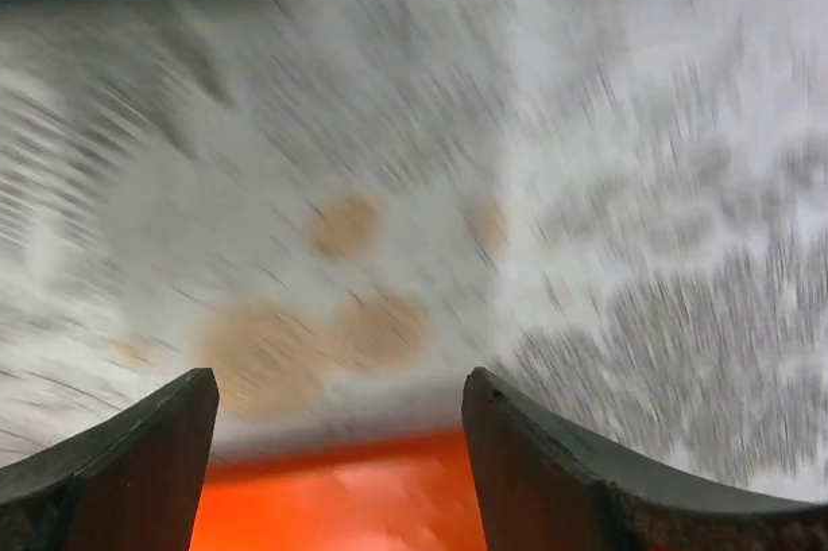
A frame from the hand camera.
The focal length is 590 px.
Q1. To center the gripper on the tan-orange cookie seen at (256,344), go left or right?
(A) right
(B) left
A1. B

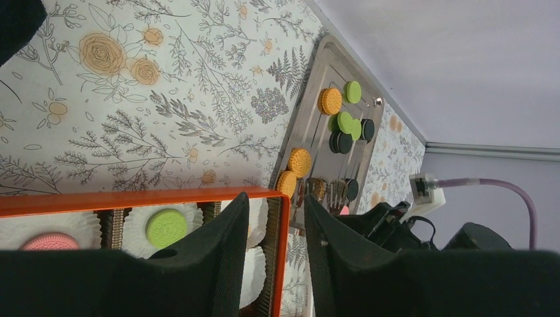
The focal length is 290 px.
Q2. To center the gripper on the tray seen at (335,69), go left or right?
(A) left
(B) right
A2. B

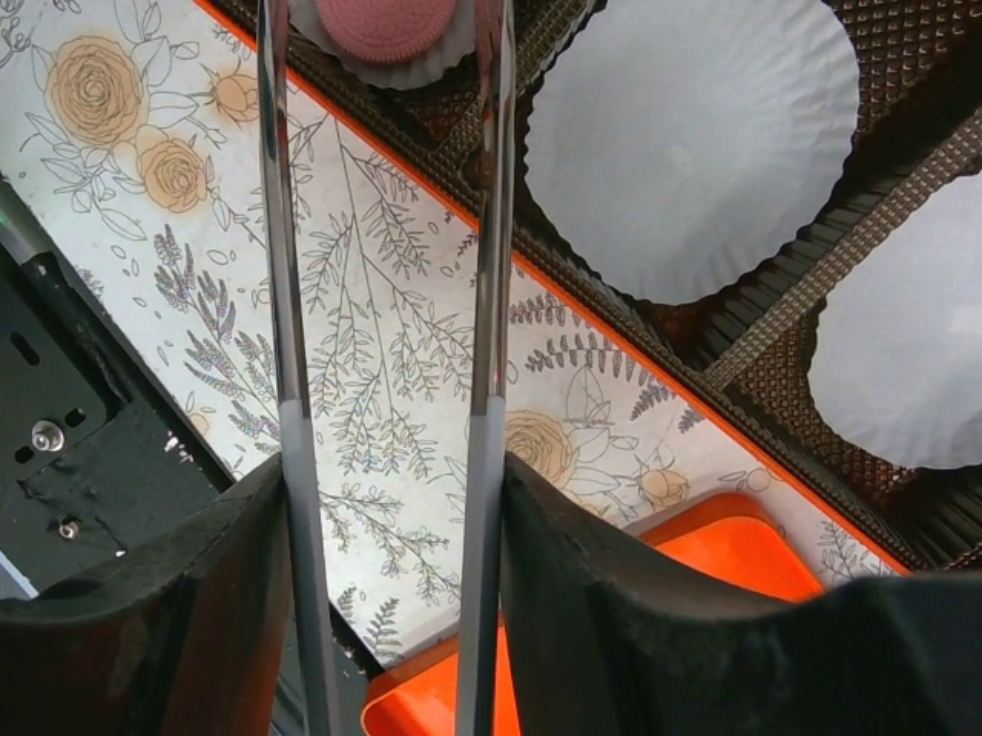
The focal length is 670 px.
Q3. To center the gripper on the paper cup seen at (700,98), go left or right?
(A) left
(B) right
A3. B

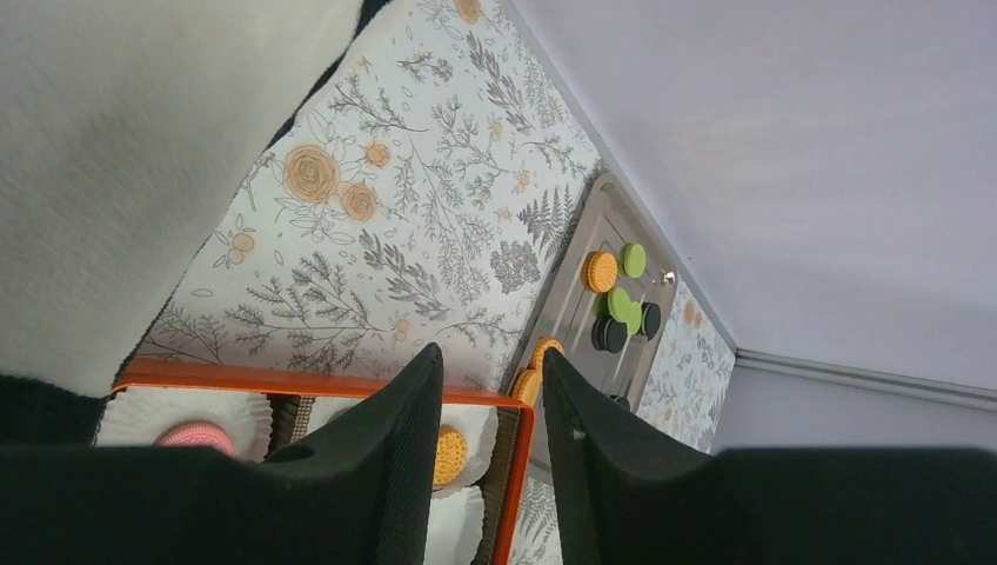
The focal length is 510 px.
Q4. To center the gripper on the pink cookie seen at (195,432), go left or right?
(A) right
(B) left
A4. B

